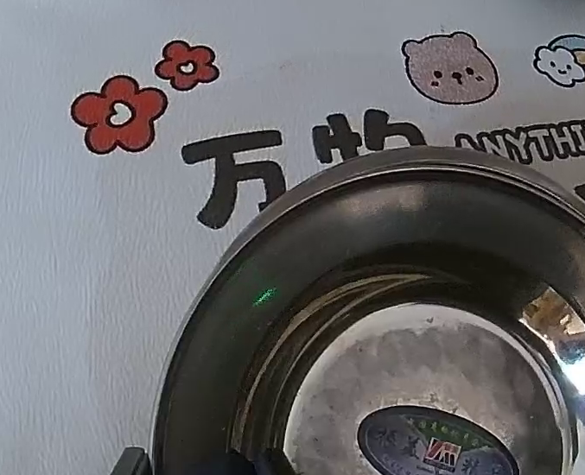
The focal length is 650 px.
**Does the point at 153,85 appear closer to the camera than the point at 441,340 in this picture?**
No.

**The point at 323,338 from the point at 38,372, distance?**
92 millimeters.

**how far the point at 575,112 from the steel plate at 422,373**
148 millimeters.

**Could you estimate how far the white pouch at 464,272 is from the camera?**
Not in frame.

